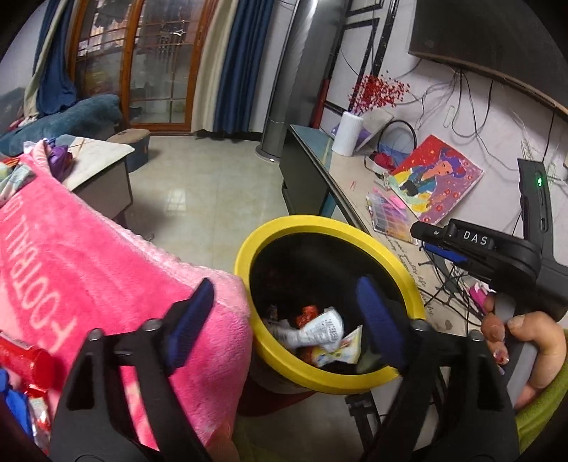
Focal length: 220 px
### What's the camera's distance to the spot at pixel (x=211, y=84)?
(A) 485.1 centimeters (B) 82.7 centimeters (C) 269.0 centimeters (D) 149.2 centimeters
D

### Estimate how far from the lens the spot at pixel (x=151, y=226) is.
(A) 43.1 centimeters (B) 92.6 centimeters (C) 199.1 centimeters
B

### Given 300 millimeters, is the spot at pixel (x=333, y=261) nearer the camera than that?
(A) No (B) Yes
A

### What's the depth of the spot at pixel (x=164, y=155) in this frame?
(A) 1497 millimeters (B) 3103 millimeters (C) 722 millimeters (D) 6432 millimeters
A

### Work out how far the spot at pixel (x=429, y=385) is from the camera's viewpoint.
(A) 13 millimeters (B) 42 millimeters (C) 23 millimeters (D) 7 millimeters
B

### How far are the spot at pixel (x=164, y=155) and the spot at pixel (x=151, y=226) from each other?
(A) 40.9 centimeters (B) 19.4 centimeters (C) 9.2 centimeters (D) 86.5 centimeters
D

